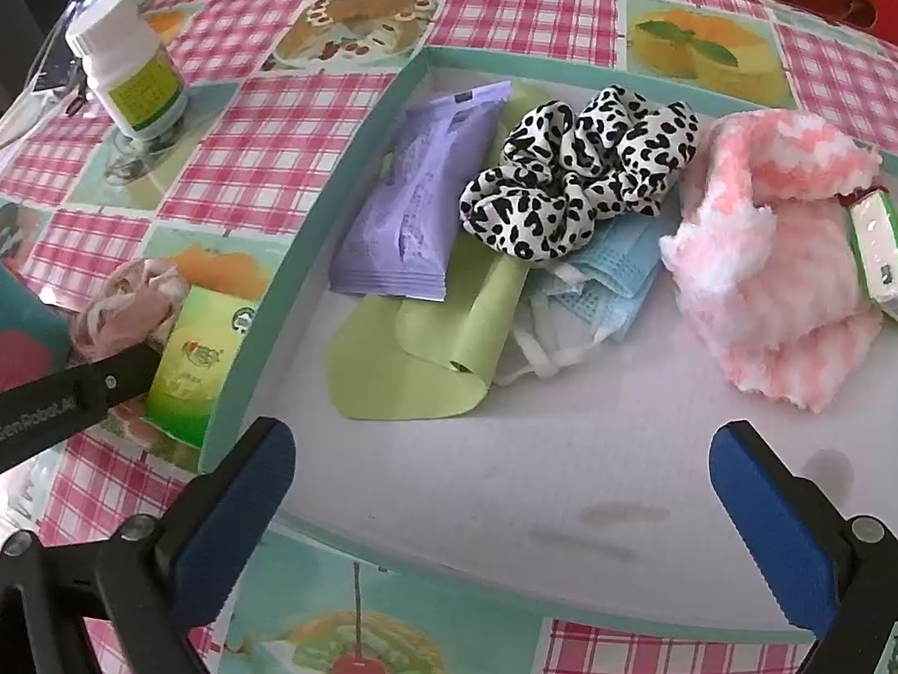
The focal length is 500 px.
Rotate the picture 90 degrees clockwise: which edge, bottom or top, is the small green box at pixel <895, 262> now closer to?
bottom
Swinging the camera right or left would put the blue mask closer to the centre of view. Which is it?
right
After a horizontal flip of the image, would the leopard scrunchie sit on the left side of the purple packet at pixel <425, 189>?
yes
To bring the leopard scrunchie horizontally closer to the purple packet at pixel <425, 189>, is moving it rightward in the image the wrong way?
yes
After a horizontal flip of this frame, like a selfie preview, where would the small green box at pixel <895, 262> appear: right or left?
left
